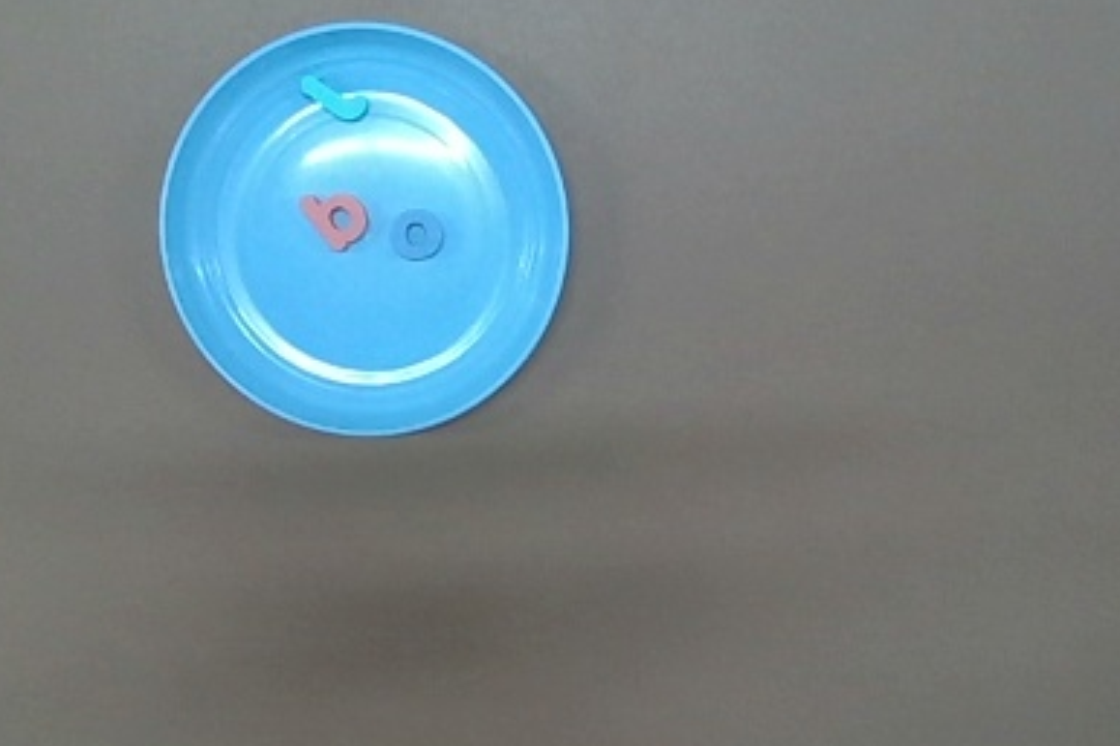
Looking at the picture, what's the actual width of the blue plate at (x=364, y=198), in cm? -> approx. 19.6 centimeters
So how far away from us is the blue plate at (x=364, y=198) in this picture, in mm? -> approx. 558 millimeters
